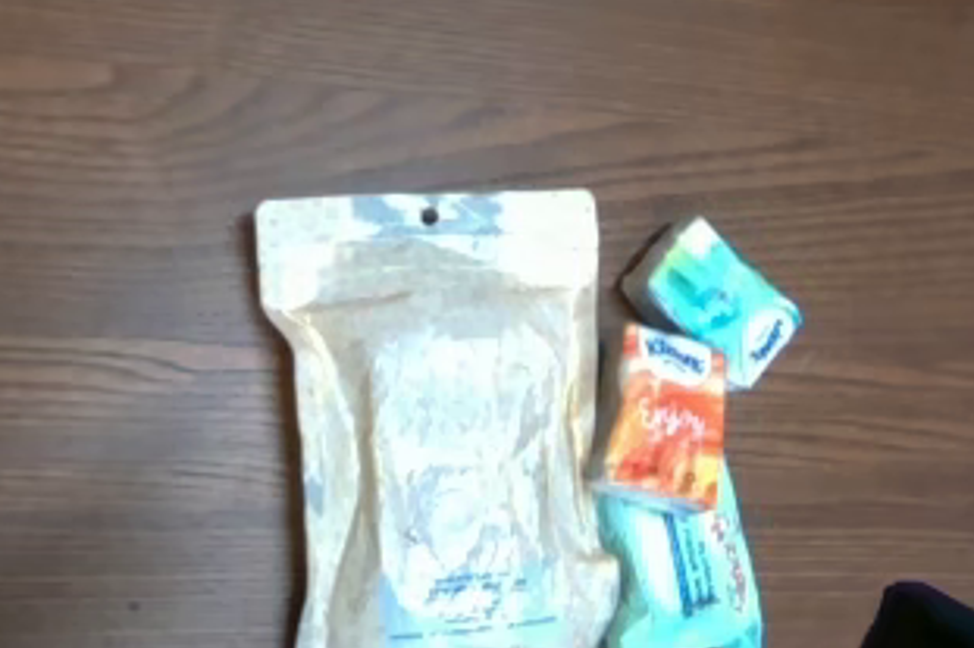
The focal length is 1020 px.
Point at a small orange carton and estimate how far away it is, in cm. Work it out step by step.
Pixel: (668, 430)
Edges: (657, 501), (680, 340)
Apparent size = √((680 - 657)² + (501 - 340)²) = 163 px
Physical size ≈ 7.3 cm
Distance = focal length · physical size / apparent size = 1020 · 7.3 / 163 = 45.7 cm
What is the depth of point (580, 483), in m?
0.446
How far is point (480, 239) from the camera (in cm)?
46.1
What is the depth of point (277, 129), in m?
0.470
